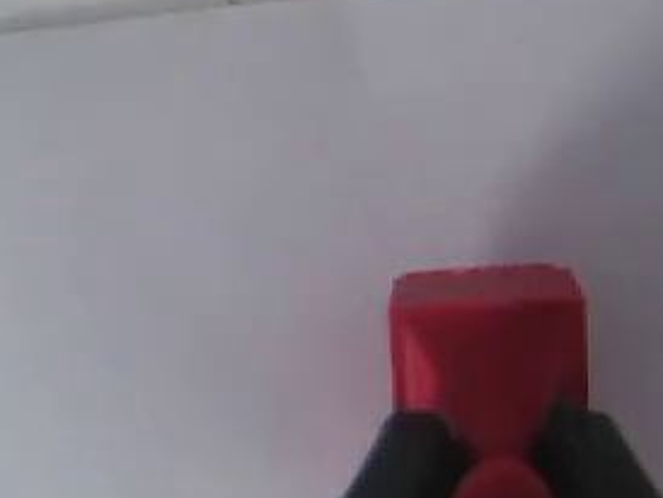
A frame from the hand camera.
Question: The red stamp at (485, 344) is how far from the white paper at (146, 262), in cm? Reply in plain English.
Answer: They're about 6.1 centimeters apart.

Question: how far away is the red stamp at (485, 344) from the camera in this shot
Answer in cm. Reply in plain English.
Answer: Around 11.6 centimeters.

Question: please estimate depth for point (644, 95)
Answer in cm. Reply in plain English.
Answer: Roughly 15.5 centimeters from the viewpoint.

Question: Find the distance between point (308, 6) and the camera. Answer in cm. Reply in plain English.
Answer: It's 15.7 centimeters away.

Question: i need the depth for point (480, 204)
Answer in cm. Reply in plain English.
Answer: 15.8 centimeters from the camera.

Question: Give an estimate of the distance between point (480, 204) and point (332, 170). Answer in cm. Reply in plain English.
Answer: Around 2.0 centimeters.

